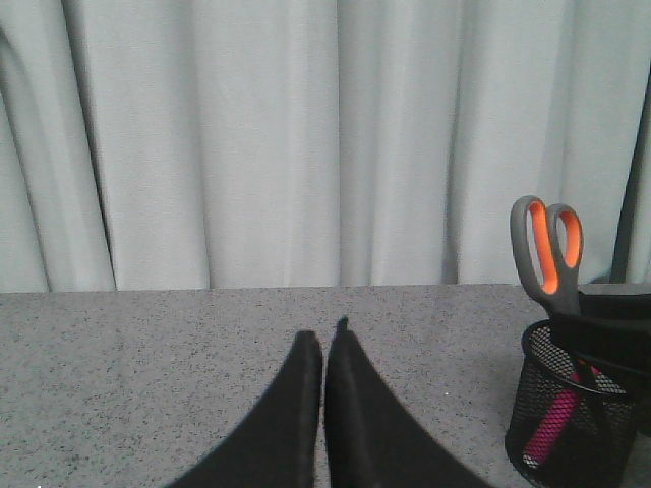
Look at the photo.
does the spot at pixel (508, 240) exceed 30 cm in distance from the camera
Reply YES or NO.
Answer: YES.
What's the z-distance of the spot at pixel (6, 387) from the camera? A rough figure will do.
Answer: 44 cm.
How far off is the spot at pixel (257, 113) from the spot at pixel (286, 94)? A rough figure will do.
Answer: 4 cm.
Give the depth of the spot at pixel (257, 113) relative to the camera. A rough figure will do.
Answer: 56 cm.
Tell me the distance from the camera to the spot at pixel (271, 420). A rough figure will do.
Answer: 7 cm.
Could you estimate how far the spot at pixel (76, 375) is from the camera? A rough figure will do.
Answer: 45 cm.
